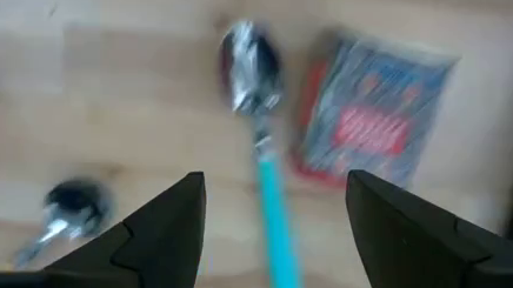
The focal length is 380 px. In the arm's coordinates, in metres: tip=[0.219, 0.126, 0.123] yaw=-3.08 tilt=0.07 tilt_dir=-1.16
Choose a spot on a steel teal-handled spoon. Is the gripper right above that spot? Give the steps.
Steel teal-handled spoon: at (252, 69)
Where the gripper would land: (271, 99)
Gap right in the picture ~ -0.012 m
Gap up in the picture ~ 0.019 m
Picture right, in the arm's axes = (cos(yaw), sin(yaw)) = (cos(-3.08), sin(-3.08)) = (-0.998, -0.062)
Picture up, in the arm's axes = (-sin(yaw), cos(yaw)) = (0.062, -0.998)
Move = gap right * picture right + gap up * picture up = -0.012 * (-0.998, -0.062) + 0.019 * (0.062, -0.998) = (0.013, -0.018) m
New position = tip + move = (0.219, 0.126) + (0.013, -0.018) = (0.232, 0.108) m
Length of the move = sqrt(0.013**2 + (-0.018)**2) = 0.022 m
Lined up (within 0.02 m)? 0.022 >= 0.02, so no
